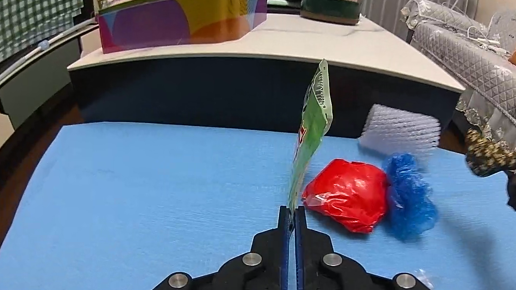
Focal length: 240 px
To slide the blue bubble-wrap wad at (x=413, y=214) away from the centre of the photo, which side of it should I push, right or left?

left

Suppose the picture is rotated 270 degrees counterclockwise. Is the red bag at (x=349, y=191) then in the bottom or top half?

bottom

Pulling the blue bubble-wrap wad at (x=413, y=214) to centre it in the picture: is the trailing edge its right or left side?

right

